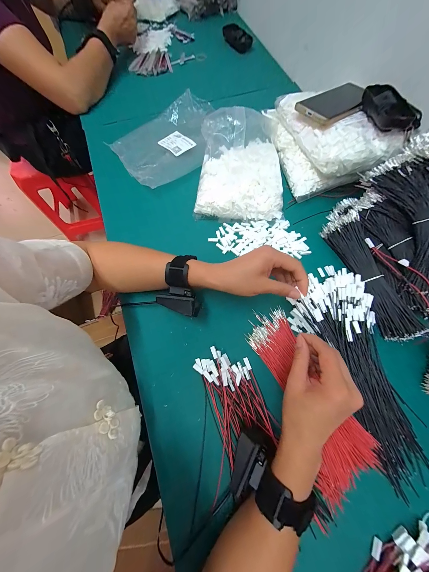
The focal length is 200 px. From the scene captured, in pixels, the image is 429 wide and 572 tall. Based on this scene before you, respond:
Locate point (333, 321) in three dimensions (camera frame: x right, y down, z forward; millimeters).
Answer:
(201, 59, 330)

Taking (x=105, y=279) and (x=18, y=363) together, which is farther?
(x=105, y=279)

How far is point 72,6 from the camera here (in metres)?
0.61

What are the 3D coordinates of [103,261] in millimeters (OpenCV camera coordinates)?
(-167, -37, 294)

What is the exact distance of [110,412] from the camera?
0.23 m

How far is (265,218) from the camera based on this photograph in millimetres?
399

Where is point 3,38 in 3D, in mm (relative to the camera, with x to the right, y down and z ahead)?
(-432, -506, 400)

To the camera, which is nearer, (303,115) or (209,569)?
(209,569)

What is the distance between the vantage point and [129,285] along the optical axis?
0.32 meters

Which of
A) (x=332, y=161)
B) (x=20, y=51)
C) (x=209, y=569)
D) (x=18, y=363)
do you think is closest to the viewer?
(x=18, y=363)

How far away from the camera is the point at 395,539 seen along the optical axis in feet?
0.81

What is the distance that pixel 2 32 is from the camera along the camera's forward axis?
0.40 metres

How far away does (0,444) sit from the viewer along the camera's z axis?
0.16m

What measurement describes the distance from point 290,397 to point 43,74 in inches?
30.71

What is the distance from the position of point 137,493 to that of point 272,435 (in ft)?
0.83

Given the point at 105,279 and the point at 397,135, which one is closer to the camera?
the point at 105,279

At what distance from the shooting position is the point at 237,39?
625mm

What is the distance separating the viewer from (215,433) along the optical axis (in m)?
0.29

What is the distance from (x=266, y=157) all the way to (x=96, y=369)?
49.4cm

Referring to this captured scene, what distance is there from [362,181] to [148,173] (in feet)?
1.36

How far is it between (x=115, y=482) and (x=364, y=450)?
32.5cm

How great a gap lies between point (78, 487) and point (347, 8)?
6.338ft

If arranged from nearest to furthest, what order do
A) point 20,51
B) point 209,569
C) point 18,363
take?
point 18,363 < point 209,569 < point 20,51
